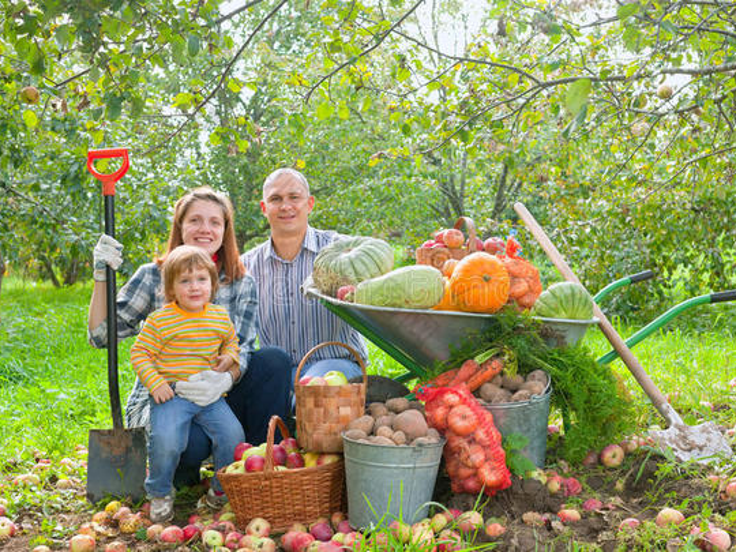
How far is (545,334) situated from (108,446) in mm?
1981

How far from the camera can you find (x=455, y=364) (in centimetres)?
300

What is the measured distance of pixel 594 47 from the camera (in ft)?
14.4

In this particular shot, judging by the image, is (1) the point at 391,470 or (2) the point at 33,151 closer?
(1) the point at 391,470

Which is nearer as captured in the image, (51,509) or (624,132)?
(51,509)

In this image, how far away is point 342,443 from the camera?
9.22ft

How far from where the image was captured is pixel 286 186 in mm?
3704

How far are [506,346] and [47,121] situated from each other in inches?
145

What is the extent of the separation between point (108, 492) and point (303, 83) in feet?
6.90

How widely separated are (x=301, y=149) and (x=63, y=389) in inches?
237

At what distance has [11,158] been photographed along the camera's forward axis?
5.07 m

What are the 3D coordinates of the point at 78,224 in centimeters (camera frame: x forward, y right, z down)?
(654, -260, -46)

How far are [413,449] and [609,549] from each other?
721mm

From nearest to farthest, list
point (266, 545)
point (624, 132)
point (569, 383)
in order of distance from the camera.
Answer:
point (266, 545) < point (569, 383) < point (624, 132)

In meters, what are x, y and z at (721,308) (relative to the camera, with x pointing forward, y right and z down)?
(6.86, 3.35, 0.31)

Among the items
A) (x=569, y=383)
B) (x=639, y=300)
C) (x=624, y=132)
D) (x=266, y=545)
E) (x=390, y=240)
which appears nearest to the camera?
(x=266, y=545)

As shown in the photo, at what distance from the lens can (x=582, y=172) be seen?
8.48m

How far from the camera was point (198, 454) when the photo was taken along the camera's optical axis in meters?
3.23

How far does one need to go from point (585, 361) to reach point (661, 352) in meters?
2.58

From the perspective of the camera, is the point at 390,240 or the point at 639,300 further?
the point at 390,240

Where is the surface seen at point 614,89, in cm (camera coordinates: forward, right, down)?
(404, 137, -104)

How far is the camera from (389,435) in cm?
263

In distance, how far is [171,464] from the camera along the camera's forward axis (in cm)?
299
